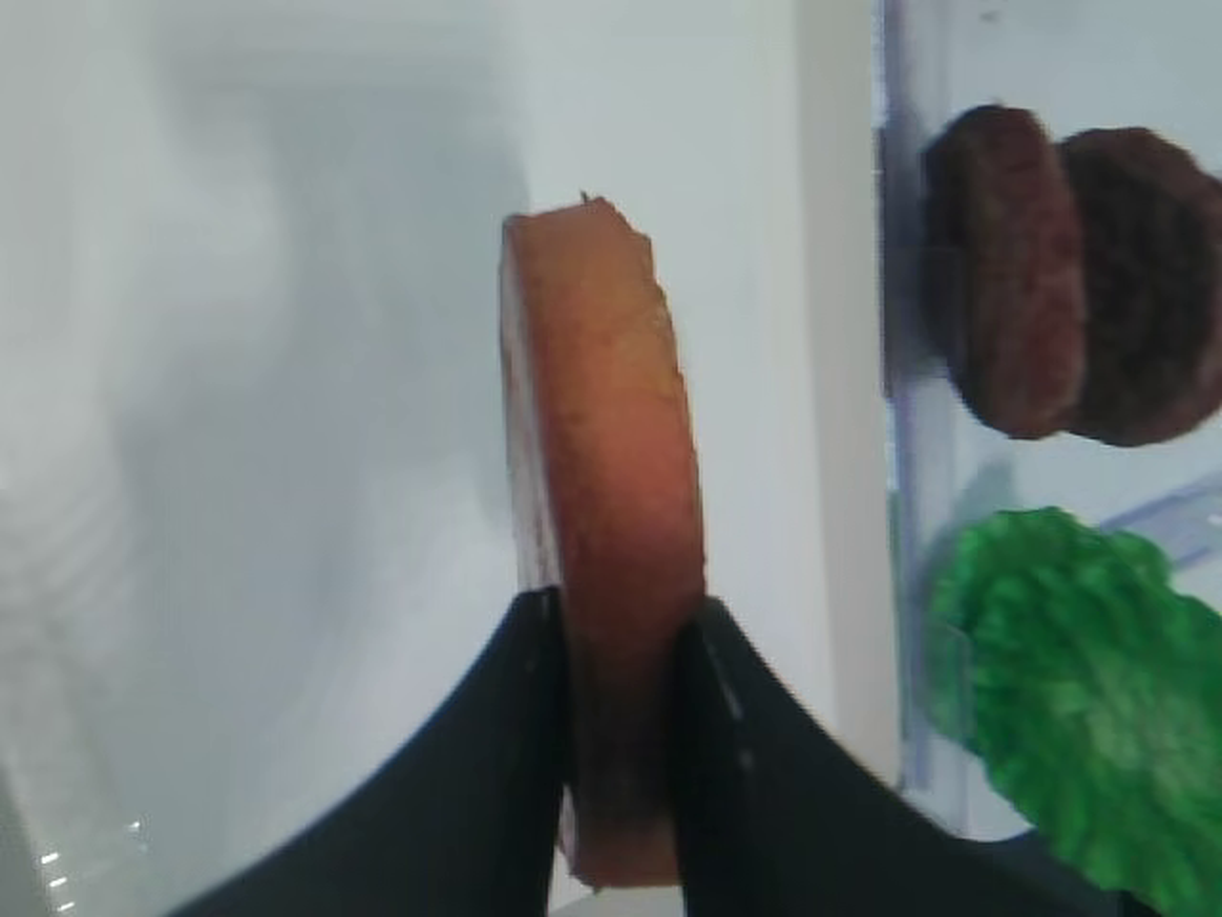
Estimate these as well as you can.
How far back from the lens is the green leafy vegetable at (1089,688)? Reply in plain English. It's 296 mm away.
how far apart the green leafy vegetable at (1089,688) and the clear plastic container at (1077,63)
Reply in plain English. 200 mm or so.
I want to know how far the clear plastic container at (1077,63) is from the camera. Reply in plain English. Somewhere near 306 mm.
